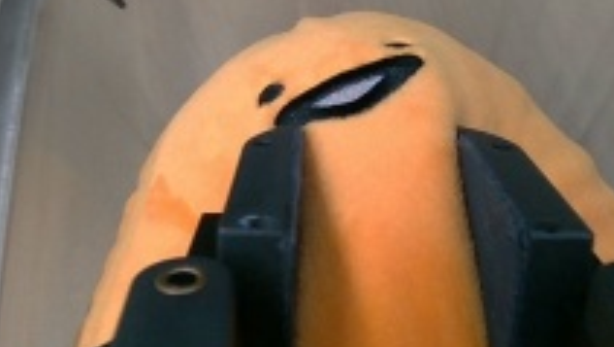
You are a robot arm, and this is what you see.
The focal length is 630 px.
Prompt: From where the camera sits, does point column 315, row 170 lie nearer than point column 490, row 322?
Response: no

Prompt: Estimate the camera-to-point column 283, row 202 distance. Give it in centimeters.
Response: 8.3 centimetres

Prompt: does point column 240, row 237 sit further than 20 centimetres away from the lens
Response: no

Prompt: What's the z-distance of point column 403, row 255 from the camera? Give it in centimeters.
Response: 9.6 centimetres

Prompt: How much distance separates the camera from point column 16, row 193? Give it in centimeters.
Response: 12.3 centimetres

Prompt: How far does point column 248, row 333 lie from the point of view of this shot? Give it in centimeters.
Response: 7.9 centimetres

